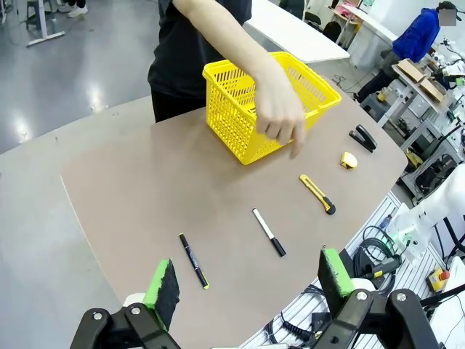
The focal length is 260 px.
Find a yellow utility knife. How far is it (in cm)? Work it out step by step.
Position in the image: (318, 195)
Endpoints: (302, 174), (333, 213)
Apparent size = √((333 - 302)² + (213 - 174)²) = 50 px
Physical size ≈ 14.4 cm
Depth = focal length × physical size / apparent size = 260 × 14.4 / 50 = 74.9 cm
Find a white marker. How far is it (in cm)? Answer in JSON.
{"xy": [268, 233], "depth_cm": 62.5}
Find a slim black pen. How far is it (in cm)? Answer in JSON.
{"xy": [193, 261], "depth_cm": 54.0}
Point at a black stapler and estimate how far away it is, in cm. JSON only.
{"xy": [362, 137], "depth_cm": 93.7}
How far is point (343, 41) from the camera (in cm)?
320.1
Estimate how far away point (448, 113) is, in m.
1.739
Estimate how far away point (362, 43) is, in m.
3.243
